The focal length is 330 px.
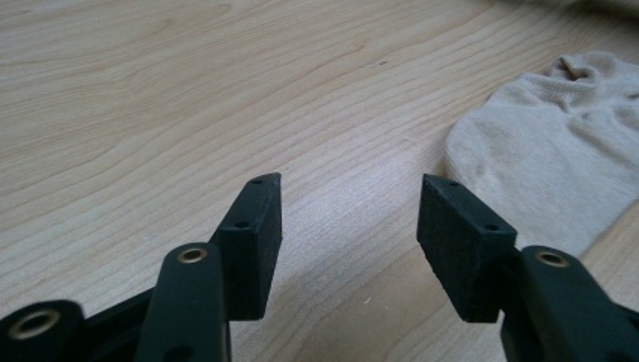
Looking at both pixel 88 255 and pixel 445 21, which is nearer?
pixel 88 255

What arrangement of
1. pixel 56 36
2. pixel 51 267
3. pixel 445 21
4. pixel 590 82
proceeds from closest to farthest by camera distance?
pixel 51 267 < pixel 590 82 < pixel 56 36 < pixel 445 21

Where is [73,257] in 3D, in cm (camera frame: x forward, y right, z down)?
(12.4, -9.4, 2.9)

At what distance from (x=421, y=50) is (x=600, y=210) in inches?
5.33

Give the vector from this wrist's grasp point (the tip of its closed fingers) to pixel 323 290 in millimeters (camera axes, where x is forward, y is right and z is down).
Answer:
(8, -8, 33)

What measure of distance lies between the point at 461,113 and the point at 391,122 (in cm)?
4.3

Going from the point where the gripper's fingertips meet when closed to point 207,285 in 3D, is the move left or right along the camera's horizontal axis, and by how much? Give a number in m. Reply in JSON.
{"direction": "left", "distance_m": 0.030}

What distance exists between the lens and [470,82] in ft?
0.65

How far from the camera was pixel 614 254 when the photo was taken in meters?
0.14

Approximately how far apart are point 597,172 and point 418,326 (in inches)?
4.87

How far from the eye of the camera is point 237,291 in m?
0.07

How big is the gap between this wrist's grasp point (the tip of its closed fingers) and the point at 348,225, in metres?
0.03

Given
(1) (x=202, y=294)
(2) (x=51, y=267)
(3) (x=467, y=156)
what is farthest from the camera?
(3) (x=467, y=156)

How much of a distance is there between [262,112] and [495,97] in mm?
134

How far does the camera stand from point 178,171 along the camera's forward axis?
14.9 cm

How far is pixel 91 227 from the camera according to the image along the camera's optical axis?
0.431ft

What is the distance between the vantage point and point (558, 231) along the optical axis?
13.6cm

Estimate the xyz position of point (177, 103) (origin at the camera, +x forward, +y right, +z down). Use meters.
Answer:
(0.175, -0.077, -0.042)

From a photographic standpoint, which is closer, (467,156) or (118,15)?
(467,156)

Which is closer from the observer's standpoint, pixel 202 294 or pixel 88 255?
pixel 202 294

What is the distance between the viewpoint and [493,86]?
19.7 centimetres

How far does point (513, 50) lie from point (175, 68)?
8.64 inches

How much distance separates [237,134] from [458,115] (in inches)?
4.76

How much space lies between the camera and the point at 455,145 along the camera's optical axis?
15.8 cm

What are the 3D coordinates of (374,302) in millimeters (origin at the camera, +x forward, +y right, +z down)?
(121, 20, 45)

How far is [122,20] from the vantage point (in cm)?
21.9

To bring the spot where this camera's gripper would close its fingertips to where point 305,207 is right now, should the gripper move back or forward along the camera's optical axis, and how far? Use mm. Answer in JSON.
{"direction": "forward", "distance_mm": 29}
